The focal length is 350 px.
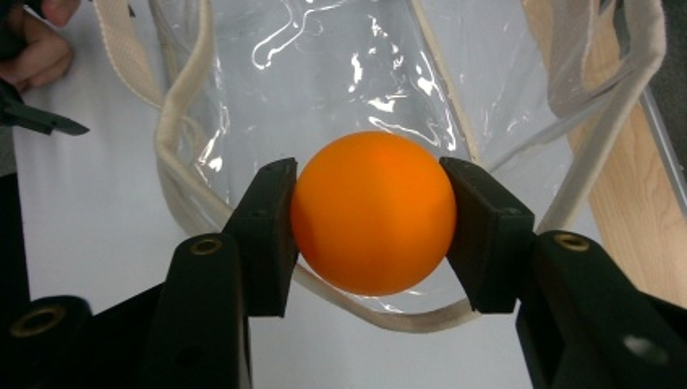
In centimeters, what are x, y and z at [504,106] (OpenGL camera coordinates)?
(15.0, 8.2, -32.6)

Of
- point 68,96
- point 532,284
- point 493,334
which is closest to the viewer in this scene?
point 532,284

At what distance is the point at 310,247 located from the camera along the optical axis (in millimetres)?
90

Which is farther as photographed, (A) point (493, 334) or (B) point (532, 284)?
(A) point (493, 334)

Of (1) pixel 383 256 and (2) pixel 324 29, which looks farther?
(2) pixel 324 29

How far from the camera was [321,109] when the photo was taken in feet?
1.07

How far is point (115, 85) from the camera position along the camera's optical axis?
329mm

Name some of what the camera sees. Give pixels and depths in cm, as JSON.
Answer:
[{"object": "orange ball", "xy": [373, 213], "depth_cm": 8.3}]

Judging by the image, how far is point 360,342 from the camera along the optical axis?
0.30m

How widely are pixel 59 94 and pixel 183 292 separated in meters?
0.37

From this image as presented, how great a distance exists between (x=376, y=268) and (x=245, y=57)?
308 millimetres

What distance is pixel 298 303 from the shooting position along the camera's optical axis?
0.30m

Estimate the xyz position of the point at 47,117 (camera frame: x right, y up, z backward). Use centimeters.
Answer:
(-19.6, 5.1, -23.3)

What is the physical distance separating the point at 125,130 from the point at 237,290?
326 mm

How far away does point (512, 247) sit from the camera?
0.08 m

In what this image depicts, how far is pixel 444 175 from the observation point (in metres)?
0.10

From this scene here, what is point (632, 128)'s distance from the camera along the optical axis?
34.9cm

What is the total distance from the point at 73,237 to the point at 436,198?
0.34 m
